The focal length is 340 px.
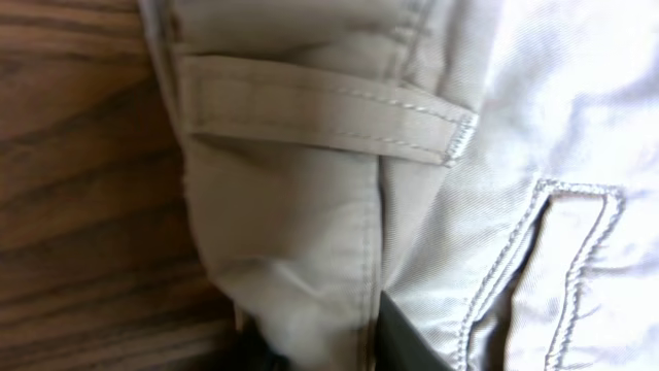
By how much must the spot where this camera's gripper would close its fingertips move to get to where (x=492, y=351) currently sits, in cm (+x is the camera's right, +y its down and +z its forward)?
(5.1, 1.7, 0.7)

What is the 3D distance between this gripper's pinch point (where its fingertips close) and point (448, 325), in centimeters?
3.6

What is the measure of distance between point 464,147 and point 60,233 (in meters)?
0.106

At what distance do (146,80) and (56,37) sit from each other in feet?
0.067

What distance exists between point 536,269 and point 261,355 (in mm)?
84

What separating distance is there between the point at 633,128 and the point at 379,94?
0.270 feet

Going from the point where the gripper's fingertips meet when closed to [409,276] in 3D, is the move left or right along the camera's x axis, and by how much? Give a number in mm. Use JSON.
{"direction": "right", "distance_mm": 22}

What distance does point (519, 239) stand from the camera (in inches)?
3.78

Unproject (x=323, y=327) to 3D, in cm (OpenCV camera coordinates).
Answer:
(-0.2, 3.1, 7.5)

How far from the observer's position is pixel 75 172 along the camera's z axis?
82 millimetres

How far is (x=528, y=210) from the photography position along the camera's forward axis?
9.5 centimetres

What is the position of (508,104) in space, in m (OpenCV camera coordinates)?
(0.048, -0.022, 0.089)

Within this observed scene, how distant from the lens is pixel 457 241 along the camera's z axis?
0.298ft

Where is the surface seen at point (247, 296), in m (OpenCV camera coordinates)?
(-0.019, 0.025, 0.075)

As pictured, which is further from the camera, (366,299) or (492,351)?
(492,351)

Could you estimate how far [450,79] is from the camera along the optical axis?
0.084 m

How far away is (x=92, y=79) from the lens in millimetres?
79

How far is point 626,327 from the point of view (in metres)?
0.109

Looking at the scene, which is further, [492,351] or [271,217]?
[492,351]

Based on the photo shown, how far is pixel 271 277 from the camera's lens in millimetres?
76

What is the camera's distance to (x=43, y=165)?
80 millimetres

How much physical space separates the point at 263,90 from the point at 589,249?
0.106m

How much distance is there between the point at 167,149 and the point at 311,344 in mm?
59

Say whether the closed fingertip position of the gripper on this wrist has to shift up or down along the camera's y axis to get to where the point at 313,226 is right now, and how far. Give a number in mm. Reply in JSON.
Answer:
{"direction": "up", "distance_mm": 25}
